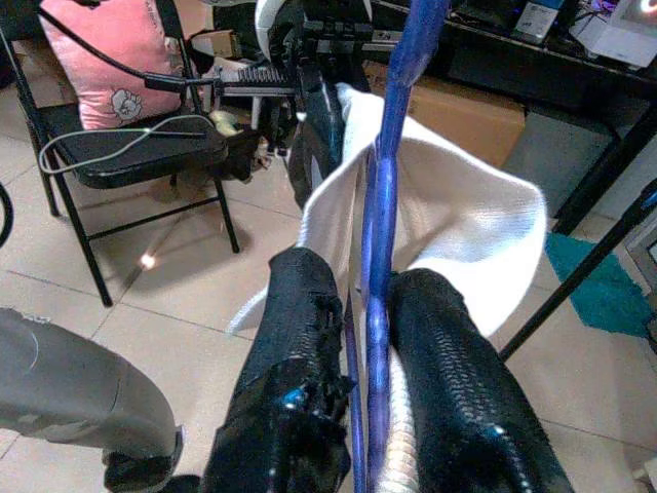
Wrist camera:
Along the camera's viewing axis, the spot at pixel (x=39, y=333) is 32.9 centimeters out.
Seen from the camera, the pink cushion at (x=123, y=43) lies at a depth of 94.8 centimeters.
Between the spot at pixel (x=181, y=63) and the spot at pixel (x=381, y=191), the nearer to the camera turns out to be the spot at pixel (x=381, y=191).
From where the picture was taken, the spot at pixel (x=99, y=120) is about 95.7 centimeters away.
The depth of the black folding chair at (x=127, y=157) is 92.0 centimeters.
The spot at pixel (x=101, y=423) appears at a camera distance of 37.9 centimeters.
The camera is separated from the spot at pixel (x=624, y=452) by 100.3 centimeters.
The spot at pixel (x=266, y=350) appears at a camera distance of 6.5 centimeters.
